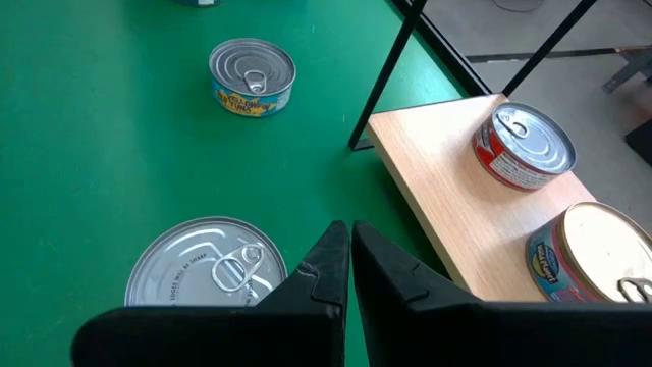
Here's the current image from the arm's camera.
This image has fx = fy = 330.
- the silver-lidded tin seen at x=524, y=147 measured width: 7.6 cm
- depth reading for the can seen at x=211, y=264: 19.2 cm
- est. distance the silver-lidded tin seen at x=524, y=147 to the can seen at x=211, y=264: 27.7 cm
